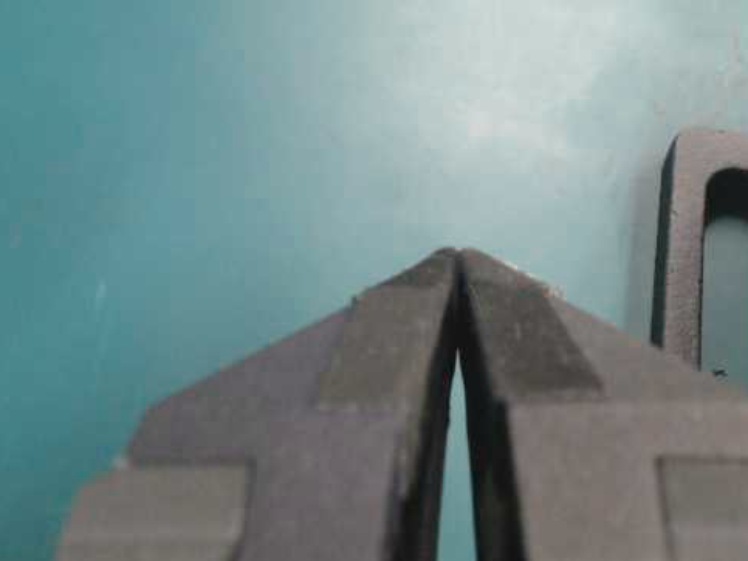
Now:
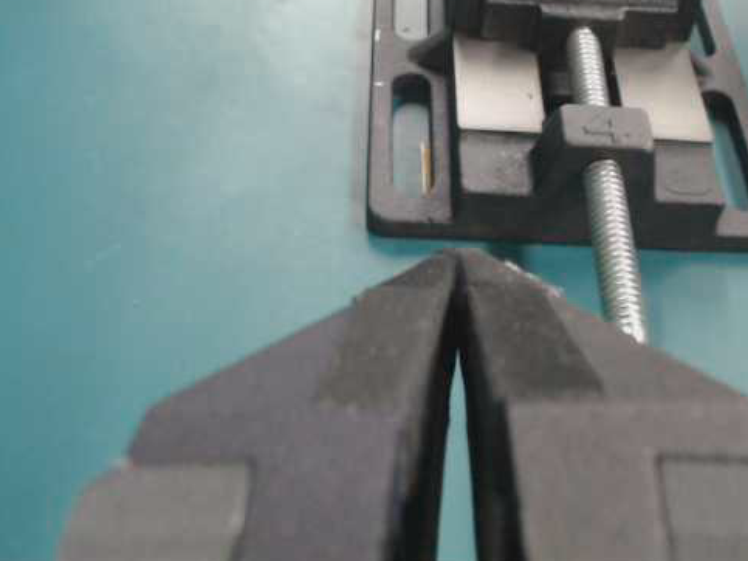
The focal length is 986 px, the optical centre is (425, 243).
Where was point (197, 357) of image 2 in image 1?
out of view
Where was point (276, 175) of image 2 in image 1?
out of view
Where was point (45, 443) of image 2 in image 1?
out of view
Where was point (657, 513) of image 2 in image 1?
on the gripper
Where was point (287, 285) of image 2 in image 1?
out of view
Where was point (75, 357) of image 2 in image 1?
out of view
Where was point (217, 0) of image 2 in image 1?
[352, 256]
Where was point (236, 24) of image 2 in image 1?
hidden
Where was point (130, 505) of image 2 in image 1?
on the gripper
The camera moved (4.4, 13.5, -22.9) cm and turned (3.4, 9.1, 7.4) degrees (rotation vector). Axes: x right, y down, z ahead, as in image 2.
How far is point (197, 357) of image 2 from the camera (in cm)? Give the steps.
Match in image 1: out of view, so can't triangulate
Depth by eye ≈ 33.0 cm
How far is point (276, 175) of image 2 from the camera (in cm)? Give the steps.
Match in image 1: out of view, so can't triangulate
Depth by eye ≈ 38.9 cm
